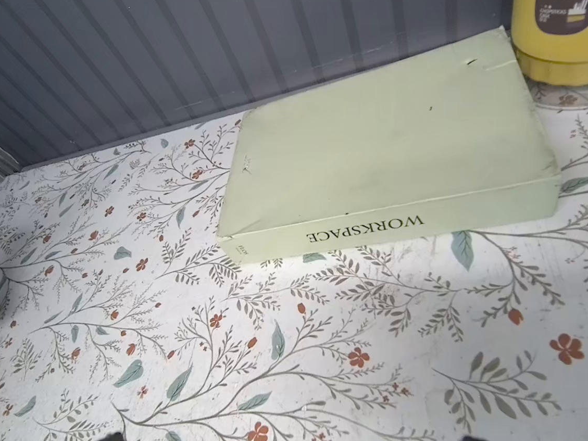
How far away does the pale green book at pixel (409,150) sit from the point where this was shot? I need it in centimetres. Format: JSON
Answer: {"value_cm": 29.0}
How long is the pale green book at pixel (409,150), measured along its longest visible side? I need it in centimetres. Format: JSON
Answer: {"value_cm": 27.0}
